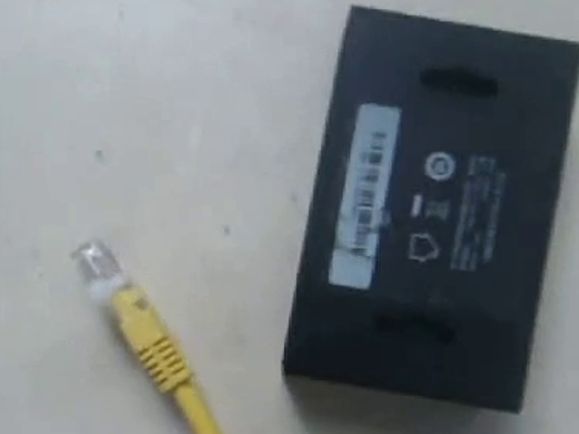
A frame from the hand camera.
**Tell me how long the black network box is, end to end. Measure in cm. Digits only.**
8.2

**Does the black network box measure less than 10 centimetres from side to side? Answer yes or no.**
Yes

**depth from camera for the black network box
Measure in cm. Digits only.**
16.8

